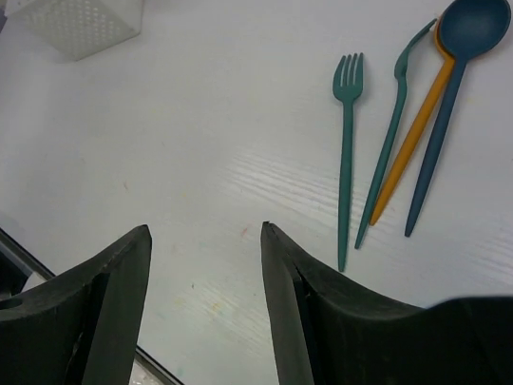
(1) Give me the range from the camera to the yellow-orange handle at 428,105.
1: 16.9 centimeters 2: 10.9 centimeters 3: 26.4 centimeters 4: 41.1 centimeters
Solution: 3: 26.4 centimeters
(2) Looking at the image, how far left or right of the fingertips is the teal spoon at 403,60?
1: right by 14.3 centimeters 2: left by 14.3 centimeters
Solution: 1: right by 14.3 centimeters
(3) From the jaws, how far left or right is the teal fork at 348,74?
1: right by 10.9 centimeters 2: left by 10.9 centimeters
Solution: 1: right by 10.9 centimeters
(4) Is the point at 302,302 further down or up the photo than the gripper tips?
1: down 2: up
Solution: 1: down
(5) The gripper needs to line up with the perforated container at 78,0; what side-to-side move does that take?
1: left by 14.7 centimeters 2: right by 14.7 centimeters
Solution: 1: left by 14.7 centimeters
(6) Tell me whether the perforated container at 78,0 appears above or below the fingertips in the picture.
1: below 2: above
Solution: 2: above
